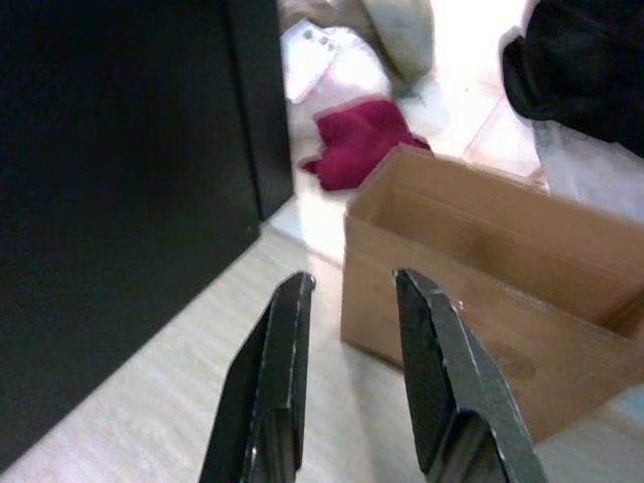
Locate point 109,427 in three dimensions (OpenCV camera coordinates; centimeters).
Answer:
(-40.4, 35.1, 75.8)

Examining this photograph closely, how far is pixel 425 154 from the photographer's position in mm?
655

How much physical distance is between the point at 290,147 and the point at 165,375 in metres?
0.584

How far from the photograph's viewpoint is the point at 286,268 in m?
0.989

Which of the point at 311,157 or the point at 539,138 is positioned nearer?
the point at 539,138

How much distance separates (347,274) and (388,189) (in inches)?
6.38

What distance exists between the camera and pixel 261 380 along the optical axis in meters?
0.070

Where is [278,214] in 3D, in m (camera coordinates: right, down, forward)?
(-0.130, -0.062, 1.097)

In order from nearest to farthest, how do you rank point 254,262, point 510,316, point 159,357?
1. point 510,316
2. point 159,357
3. point 254,262

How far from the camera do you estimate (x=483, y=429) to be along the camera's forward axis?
6.4 cm

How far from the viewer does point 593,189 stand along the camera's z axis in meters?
0.796

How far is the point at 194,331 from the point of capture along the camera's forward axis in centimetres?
87.8

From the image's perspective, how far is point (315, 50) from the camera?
116.1 centimetres

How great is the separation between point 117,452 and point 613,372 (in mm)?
785

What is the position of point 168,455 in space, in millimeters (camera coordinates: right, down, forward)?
(-283, 388, 729)

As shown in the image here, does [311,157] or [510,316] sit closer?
[510,316]

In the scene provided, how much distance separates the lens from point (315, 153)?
1.252 meters

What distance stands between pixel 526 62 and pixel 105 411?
102.1 centimetres

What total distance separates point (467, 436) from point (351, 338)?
0.784 m

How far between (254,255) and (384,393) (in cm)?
44.5

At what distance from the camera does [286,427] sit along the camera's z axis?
0.066 meters

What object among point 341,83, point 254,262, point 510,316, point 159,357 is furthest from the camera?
point 341,83

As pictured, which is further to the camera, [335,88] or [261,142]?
[335,88]
